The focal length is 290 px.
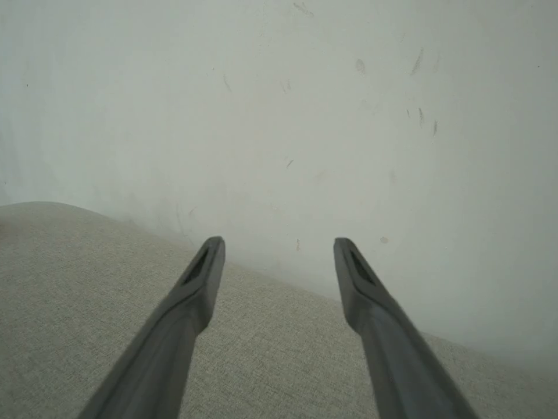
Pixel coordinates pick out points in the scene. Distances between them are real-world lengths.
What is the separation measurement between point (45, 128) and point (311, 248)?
76.8cm

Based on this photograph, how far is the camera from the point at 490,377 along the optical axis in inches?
9.19

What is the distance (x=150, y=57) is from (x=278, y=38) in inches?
9.96

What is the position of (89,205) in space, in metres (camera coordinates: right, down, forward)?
(-0.491, -0.010, 0.736)

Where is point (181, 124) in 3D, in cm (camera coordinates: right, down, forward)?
(-17.2, -14.8, 50.1)

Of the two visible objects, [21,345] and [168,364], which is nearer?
[168,364]

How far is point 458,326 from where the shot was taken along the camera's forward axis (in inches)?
14.66

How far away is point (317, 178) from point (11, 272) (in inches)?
14.50

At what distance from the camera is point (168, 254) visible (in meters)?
0.37

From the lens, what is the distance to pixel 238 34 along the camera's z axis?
39.7 centimetres

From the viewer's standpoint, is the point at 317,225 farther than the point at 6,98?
No

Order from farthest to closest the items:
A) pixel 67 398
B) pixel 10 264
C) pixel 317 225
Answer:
pixel 317 225
pixel 10 264
pixel 67 398

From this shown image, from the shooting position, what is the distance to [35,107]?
72.8 centimetres

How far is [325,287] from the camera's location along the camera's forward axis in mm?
457

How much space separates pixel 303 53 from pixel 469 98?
0.656ft

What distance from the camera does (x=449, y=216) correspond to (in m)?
0.34

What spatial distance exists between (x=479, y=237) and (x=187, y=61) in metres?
0.48

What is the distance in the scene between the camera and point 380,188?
0.37 meters

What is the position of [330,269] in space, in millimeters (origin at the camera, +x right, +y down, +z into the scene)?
(79, 93, 442)

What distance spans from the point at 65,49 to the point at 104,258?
53.8 cm

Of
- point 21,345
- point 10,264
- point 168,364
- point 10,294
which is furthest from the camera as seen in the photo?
point 10,264

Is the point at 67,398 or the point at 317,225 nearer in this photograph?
the point at 67,398

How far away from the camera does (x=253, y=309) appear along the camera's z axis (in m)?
0.28
